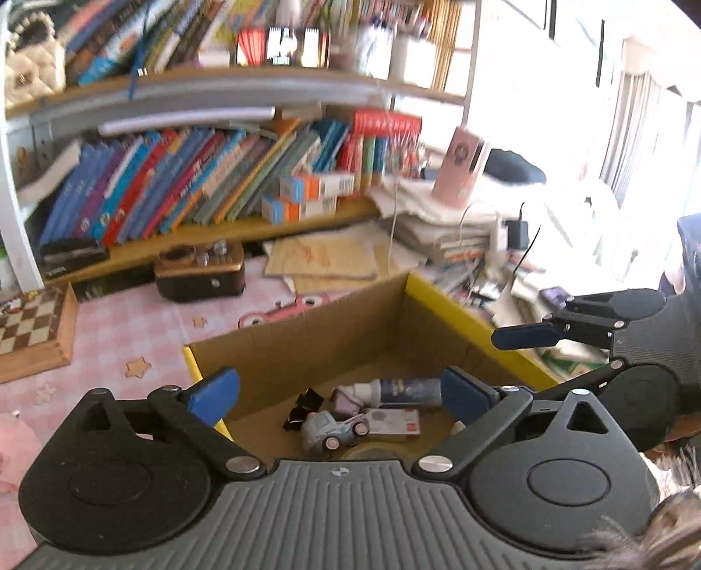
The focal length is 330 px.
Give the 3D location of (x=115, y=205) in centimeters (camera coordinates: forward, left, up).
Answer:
(45.4, 38.4, 14.8)

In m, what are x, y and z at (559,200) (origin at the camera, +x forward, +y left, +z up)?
(1.399, -1.169, 0.485)

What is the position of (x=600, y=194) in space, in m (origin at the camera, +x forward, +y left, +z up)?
(1.907, -2.095, 0.778)

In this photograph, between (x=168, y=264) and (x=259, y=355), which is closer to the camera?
(x=259, y=355)

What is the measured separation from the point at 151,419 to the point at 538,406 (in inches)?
4.57

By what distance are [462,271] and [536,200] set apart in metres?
0.97

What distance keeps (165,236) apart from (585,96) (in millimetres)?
2577

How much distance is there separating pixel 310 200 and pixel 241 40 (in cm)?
33.4

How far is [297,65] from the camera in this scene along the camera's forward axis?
439 millimetres

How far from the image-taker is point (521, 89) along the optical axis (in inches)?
45.01

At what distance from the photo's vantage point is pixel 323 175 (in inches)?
24.52

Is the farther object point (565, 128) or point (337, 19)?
point (565, 128)

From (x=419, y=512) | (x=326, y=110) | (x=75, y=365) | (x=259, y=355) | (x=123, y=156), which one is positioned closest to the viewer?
(x=419, y=512)

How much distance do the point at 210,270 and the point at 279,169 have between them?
0.27 metres

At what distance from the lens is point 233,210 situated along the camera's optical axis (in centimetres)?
59.2

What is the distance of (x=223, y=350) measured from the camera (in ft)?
0.80

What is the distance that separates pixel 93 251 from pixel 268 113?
1.278 ft

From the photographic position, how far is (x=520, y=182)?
42.40 inches

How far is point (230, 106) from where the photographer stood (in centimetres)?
47.3

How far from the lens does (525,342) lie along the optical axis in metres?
0.21

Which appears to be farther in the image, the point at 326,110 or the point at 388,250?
the point at 326,110

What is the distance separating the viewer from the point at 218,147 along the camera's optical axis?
20.12 inches

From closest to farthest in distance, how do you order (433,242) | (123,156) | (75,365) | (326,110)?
(75,365), (123,156), (433,242), (326,110)
